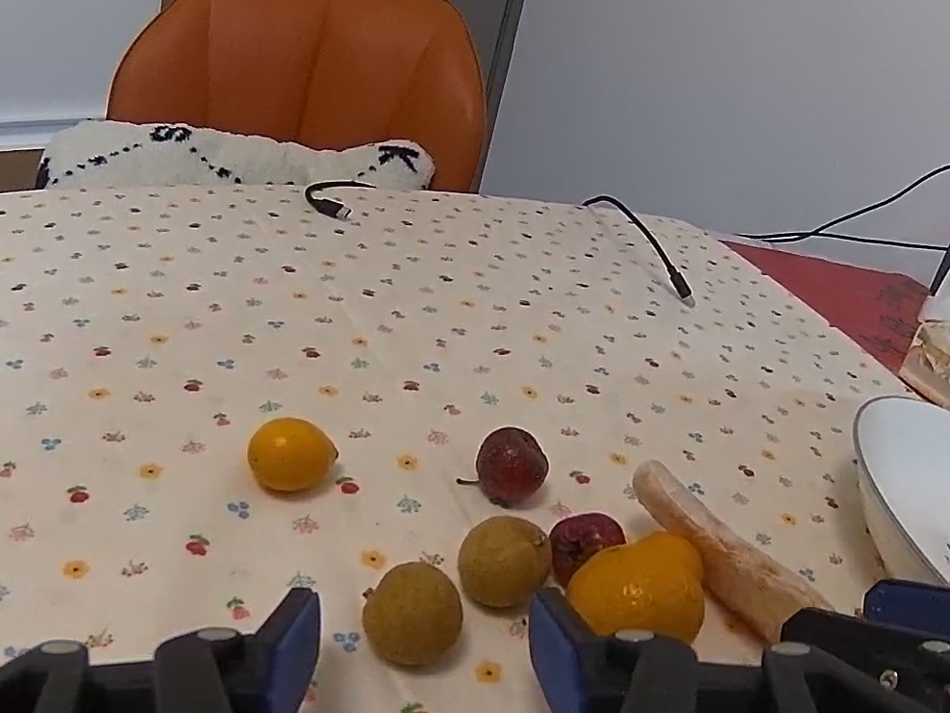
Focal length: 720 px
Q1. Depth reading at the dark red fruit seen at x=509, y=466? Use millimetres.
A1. 234mm.

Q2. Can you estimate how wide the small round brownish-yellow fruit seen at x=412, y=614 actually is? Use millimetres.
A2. 25mm.

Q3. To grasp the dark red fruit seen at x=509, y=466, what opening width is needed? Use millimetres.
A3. 24mm.

